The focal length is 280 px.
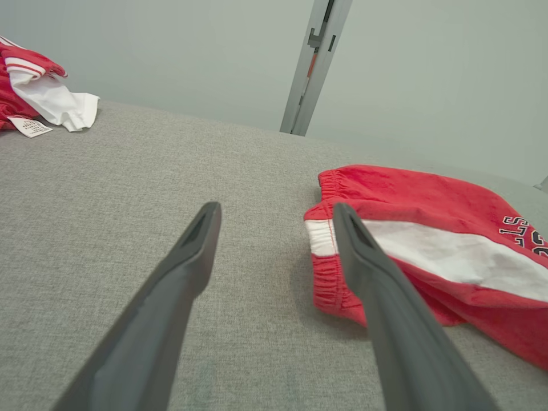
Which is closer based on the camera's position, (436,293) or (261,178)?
(436,293)

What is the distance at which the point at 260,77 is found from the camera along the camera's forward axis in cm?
65.5

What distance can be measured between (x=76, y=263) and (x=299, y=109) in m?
0.649

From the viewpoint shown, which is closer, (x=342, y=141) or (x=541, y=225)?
(x=541, y=225)

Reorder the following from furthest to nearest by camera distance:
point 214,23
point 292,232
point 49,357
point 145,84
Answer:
point 145,84 > point 214,23 > point 292,232 > point 49,357

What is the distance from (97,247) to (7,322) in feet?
0.205

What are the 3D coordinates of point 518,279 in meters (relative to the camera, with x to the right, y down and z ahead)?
(0.169, 0.052, 0.190)

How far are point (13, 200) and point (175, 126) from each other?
202mm

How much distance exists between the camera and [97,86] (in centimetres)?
61.7

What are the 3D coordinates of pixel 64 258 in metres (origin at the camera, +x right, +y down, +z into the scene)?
(-0.139, 0.036, 0.180)

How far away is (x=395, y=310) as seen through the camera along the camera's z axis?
66 millimetres

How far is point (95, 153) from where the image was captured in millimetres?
270

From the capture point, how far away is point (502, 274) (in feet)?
0.633

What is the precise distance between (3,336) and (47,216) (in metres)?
0.090

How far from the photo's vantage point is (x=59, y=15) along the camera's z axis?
521 mm

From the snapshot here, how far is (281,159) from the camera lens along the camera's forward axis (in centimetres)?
35.2

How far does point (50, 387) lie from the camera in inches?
5.21

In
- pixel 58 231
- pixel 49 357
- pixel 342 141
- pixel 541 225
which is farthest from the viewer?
pixel 342 141

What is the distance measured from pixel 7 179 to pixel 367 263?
0.287 m

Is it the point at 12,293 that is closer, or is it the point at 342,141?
the point at 12,293

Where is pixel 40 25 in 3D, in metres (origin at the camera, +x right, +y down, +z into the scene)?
(-0.483, -0.372, 0.527)

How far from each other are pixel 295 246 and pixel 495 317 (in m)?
0.156

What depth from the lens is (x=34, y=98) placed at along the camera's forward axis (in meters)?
0.272
